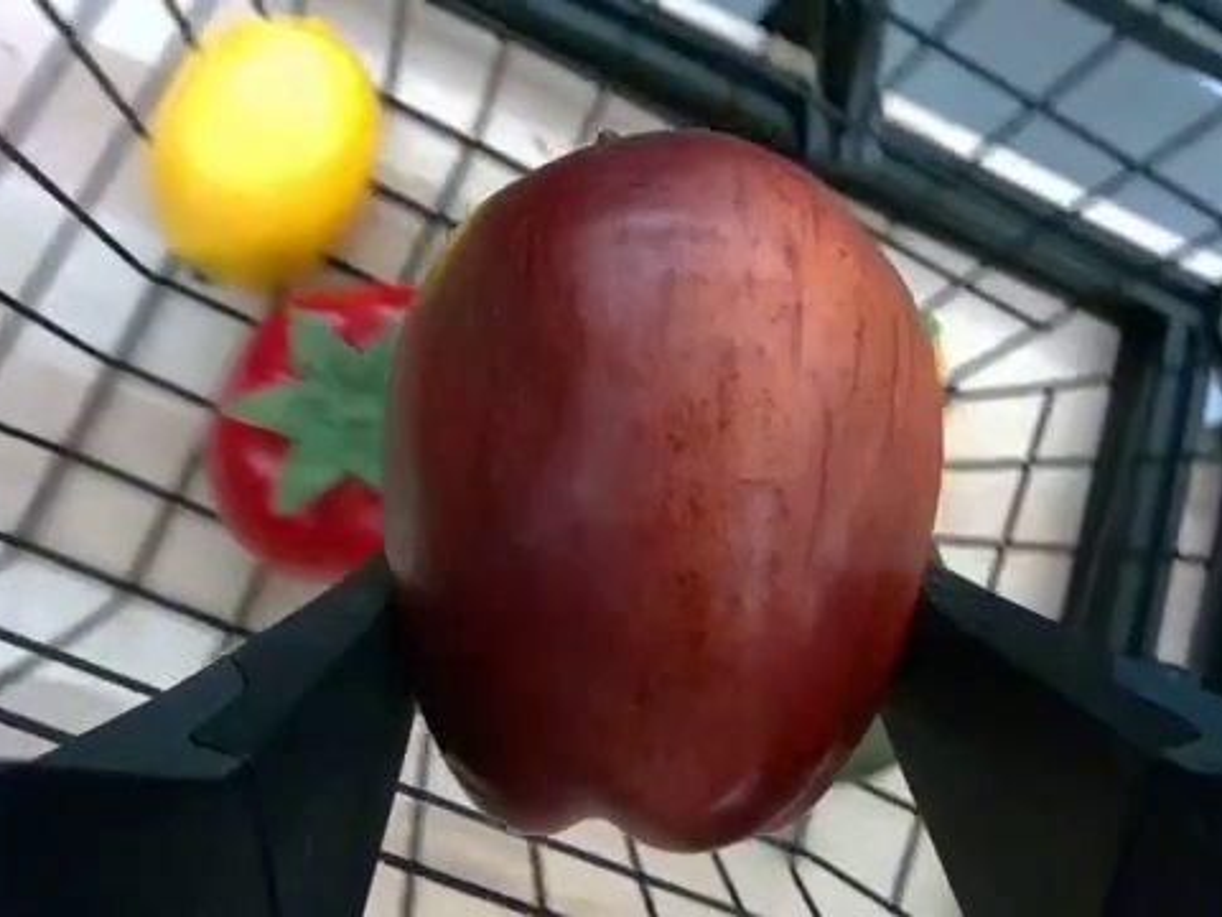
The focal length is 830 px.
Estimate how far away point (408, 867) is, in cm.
21.5
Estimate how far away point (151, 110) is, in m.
0.227
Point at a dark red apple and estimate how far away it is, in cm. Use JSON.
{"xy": [665, 436], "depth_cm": 7.1}
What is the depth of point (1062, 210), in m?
0.271
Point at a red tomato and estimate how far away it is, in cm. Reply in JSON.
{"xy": [319, 543], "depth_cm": 17.0}
